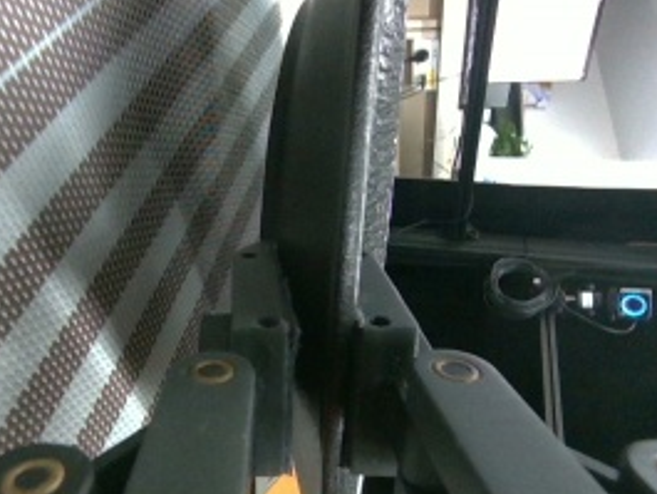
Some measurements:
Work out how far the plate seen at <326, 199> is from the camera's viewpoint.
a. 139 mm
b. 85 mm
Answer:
b.
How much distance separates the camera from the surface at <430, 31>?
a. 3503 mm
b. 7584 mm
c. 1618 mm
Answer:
c.
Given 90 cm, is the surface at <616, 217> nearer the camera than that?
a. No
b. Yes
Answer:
a.
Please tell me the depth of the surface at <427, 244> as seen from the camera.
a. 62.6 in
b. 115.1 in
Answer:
a.
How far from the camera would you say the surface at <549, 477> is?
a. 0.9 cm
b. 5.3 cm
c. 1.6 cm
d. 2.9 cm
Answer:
b.
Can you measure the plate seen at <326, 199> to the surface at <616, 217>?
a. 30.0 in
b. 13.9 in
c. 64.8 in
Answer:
c.
